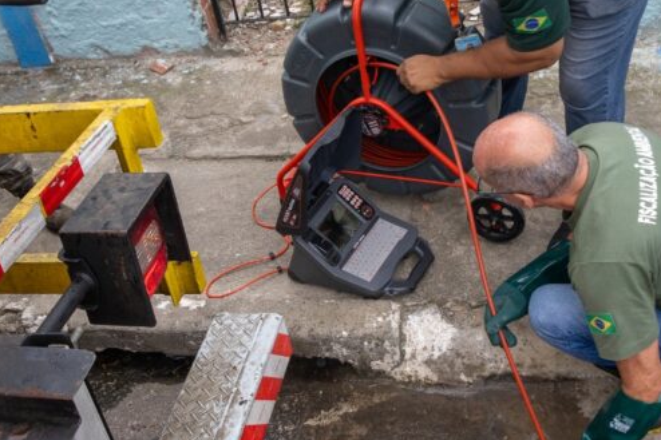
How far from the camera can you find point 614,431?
2.64m

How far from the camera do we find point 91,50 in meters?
6.14

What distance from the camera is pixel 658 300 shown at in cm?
270

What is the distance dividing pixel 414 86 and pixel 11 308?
2136 mm

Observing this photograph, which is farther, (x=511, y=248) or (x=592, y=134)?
(x=511, y=248)

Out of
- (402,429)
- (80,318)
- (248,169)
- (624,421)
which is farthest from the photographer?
(248,169)

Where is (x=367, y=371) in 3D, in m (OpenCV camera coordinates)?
(0.15, 0.63, 3.63)

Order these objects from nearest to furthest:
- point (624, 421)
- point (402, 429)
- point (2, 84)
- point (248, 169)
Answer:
point (624, 421), point (402, 429), point (248, 169), point (2, 84)

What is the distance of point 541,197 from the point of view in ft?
8.58

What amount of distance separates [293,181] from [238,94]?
218 centimetres

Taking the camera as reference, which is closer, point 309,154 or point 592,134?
point 592,134

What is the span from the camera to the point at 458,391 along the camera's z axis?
3471 mm

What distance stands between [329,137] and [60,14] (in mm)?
3221

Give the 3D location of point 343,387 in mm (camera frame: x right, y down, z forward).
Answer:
(53, 699, 3619)

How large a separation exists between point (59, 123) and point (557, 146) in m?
1.67

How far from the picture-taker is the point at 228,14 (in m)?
6.48

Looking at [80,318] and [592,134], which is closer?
[592,134]

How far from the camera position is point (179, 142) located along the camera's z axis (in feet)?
16.9

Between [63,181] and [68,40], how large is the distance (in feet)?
12.2

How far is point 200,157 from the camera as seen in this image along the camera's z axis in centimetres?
500

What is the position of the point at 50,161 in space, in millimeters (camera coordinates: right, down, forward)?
(-1671, -348, 5245)

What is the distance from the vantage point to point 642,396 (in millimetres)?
2572

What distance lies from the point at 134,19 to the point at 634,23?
349 cm
